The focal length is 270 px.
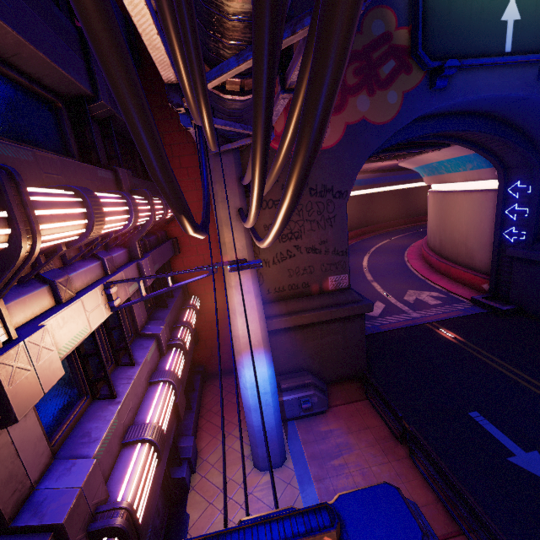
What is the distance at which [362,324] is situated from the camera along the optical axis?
12523 millimetres

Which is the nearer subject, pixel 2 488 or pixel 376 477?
pixel 2 488

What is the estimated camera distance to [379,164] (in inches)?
1665

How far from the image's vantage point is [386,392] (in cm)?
1229

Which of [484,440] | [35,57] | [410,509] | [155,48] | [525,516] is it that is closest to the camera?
[410,509]

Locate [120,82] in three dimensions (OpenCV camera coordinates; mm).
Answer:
(-608, -762, 1096)

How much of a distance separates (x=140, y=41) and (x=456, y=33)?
474 inches

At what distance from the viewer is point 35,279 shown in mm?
4191

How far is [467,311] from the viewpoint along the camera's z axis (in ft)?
60.4

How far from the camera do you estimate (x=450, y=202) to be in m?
24.3

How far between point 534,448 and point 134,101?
14.0 meters

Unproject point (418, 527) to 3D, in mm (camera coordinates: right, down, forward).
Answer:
(561, 977, 1023)

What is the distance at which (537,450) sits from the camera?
9000 mm

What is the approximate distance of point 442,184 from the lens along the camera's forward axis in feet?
86.0

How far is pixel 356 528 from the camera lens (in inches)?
41.1

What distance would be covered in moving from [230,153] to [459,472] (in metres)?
12.6

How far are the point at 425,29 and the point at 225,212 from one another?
32.3 feet

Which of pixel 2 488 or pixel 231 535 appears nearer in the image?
pixel 231 535

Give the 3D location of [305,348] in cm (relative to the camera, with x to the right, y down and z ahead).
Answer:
(160, 357, 1236)

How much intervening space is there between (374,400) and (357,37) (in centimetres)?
1418

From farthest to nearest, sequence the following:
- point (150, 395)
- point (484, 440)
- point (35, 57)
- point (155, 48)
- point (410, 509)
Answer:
point (484, 440) → point (150, 395) → point (35, 57) → point (155, 48) → point (410, 509)

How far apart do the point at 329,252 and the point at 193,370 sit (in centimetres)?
914
